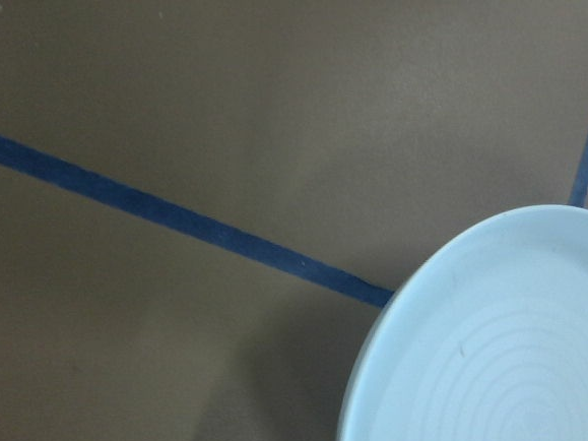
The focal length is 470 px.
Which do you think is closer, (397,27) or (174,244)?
(174,244)

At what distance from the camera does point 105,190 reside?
185 mm

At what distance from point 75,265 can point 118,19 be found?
3.85 inches

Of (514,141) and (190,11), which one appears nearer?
(190,11)

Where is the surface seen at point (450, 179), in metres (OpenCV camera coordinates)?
(0.076, -0.020, 0.227)

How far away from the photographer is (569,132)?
0.249 metres

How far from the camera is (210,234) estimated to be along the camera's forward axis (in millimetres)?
194

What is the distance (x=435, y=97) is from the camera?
22.7cm

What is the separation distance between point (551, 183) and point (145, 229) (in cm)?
20.3

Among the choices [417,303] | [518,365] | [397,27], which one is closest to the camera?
[417,303]

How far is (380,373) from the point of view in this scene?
0.177 m

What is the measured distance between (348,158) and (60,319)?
0.135 meters

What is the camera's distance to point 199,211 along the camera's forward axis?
195 millimetres

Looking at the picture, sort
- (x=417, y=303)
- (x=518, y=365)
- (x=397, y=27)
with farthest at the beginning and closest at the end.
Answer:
(x=397, y=27) → (x=518, y=365) → (x=417, y=303)

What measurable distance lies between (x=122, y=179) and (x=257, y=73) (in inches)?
2.81

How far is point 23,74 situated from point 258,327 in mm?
133

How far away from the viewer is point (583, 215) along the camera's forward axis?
7.45 inches

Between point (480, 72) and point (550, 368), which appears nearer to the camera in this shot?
point (550, 368)

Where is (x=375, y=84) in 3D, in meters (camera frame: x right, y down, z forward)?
(0.037, -0.063, 0.219)

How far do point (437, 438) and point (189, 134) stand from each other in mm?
159

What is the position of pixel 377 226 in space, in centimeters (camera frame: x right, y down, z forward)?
(3.8, 0.3, 21.6)

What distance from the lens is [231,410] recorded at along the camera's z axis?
7.70 inches

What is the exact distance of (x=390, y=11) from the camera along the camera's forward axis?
0.222m
